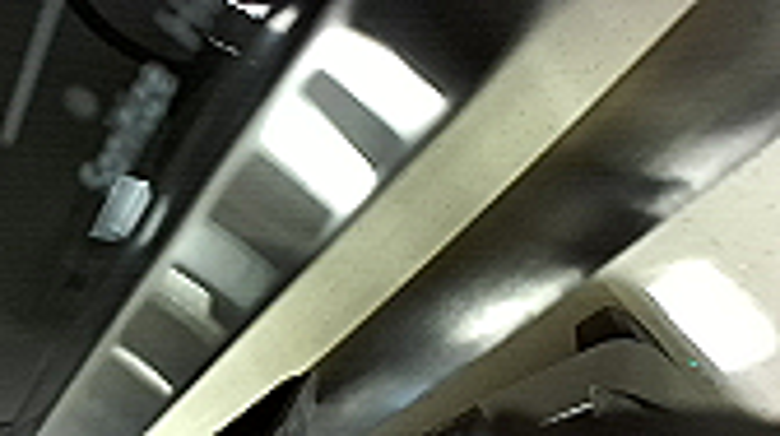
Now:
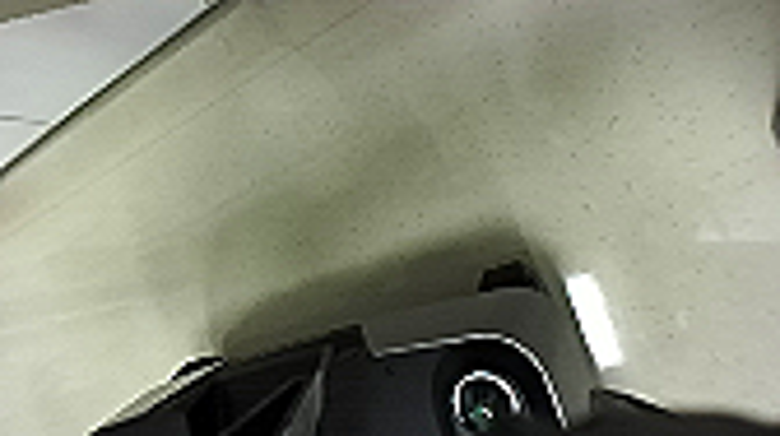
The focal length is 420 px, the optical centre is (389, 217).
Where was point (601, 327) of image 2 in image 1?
[689, 329]
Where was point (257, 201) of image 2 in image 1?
[338, 295]
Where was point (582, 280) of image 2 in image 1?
[655, 290]
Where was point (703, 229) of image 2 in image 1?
[754, 214]
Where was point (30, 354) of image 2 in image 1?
out of view
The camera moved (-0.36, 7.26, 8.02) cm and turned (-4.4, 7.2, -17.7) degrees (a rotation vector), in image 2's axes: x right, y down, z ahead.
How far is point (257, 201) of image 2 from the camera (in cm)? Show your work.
Match in image 1: (338, 295)
Lens distortion: small
Corrected for the turn = (338, 295) rotated by (4.4, -7.2, 17.7) degrees = (268, 237)
Shift in y = 237 - 201 = 36 px
Pixels from centre = 237 - 217 = 20 px
Depth = (focal length * move down - pixels from centre * move ahead) / shift = (420 * 7.26 - 20 * 8.02) / 36 = (3049.2 - 160.4) / 36 = 2888.8 / 36 = 80.2 cm
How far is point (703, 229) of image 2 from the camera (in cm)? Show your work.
Match in image 1: (754, 214)
Lens distortion: small
Corrected for the turn = (754, 214) rotated by (4.4, -7.2, 17.7) degrees = (659, 277)
Shift in y = 277 - 229 = 48 px
Pixels from centre = 277 - 217 = 60 px
Depth = (focal length * move down - pixels from centre * move ahead) / shift = (420 * 7.26 - 60 * 8.02) / 48 = (3049.2 - 481.2) / 48 = 2568 / 48 = 53.5 cm
